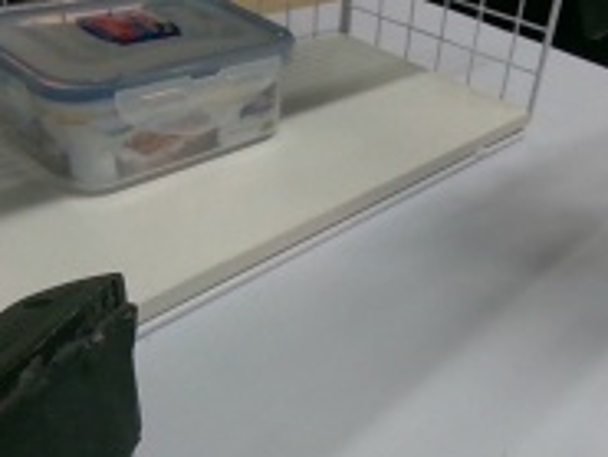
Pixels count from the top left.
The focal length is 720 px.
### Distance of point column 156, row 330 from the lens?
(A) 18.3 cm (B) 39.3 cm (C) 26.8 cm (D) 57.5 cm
(C) 26.8 cm

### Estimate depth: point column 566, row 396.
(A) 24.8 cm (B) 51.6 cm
(A) 24.8 cm

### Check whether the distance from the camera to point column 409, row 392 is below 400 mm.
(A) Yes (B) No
(A) Yes

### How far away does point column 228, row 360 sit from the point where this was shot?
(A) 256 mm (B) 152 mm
(A) 256 mm

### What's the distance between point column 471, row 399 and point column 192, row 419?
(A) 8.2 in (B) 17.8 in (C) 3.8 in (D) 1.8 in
(C) 3.8 in

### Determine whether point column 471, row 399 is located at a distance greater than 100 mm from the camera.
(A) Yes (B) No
(A) Yes

